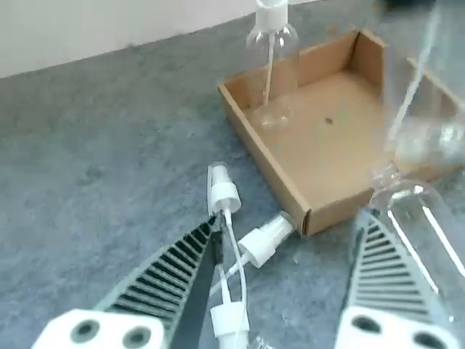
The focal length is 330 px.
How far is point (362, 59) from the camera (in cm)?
32.6
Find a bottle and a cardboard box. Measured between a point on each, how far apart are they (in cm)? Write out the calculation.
Bottle: at (272, 46), depth: about 24.2 cm
Cardboard box: at (317, 160), depth: about 28.2 cm
Gap in the image plane: about 9.3 cm
Depth gap = 28.2 - 24.2 = 4.0 cm
Total distance = sqrt(gap in the image plane^2 + depth gap^2) = sqrt(9.3^2 + 4.0^2) = 10.1 cm
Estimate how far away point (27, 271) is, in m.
0.255
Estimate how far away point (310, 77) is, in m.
0.332
